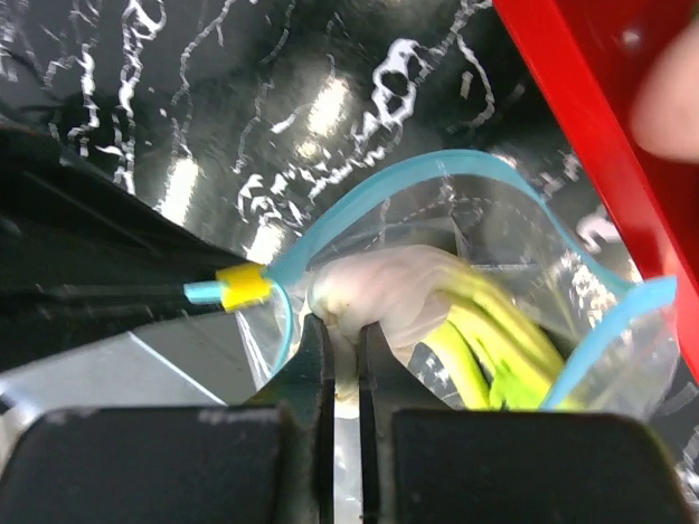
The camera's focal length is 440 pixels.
Straight-line distance, the surface at (498, 375) to the surface at (450, 218)? Tell me briefly.
About 87 millimeters.
Tell me if the surface at (375, 276) is farther away than the surface at (498, 375).
No.
What depth would a depth sensor at the camera report for the surface at (301, 153)? Tell me briefly.
Approximately 265 millimeters.
distance from camera to the surface at (144, 322)? Answer in a sentence.
It's about 121 millimeters away.
dist the surface at (375, 276) to the surface at (91, 130)? Answer in a sentence.
I get 290 millimeters.
What distance is the surface at (450, 218) from the camera at? Answer in a sentence.
Its depth is about 234 millimeters.
I'm trying to tell which is farther from the camera, the surface at (91, 130) or the surface at (181, 316). Answer in a sentence.
The farther one is the surface at (91, 130).
Checking: how far is the surface at (144, 322) from the surface at (301, 153)? Answer in a sentence.
I'd say 168 millimeters.
